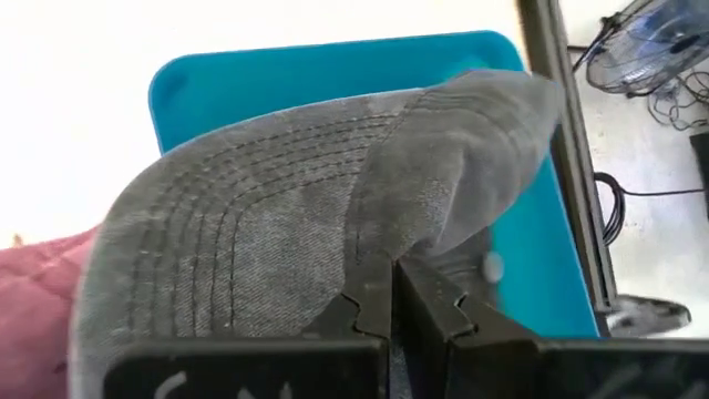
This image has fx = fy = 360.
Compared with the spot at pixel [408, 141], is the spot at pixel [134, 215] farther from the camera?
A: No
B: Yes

A

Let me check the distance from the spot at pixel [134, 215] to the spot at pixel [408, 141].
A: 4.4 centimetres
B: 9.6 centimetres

B

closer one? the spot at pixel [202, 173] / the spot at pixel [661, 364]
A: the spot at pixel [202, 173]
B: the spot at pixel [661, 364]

B

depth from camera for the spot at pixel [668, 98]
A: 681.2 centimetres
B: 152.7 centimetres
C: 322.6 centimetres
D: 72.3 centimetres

B

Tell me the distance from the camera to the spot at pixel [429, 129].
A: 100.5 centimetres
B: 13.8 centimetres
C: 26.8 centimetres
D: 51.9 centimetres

B

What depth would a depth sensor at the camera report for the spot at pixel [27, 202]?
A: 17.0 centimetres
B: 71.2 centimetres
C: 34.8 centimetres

A

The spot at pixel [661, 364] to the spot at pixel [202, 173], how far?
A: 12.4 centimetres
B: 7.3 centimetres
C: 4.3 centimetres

A

